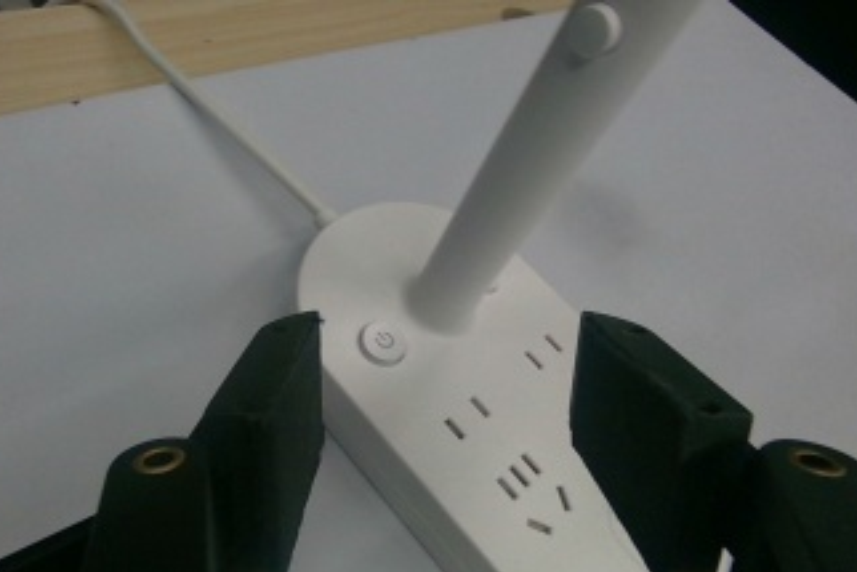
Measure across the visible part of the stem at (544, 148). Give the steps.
Actual size: about 2.0 cm
Edges: (506, 120), (572, 169)
Apparent size = sqrt((572 - 506)^2 + (169 - 120)^2) = 82 px
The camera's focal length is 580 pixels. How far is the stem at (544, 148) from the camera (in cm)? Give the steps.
Distance = focal length * actual size / apparent size = 580 * 2.0 / 82 = 14.1 cm
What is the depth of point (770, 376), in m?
0.29
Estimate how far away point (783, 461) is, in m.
0.07
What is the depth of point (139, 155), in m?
0.24
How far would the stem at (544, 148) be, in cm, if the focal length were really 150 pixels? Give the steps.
Distance = focal length * actual size / apparent size = 150 * 2.0 / 82 = 3.7 cm
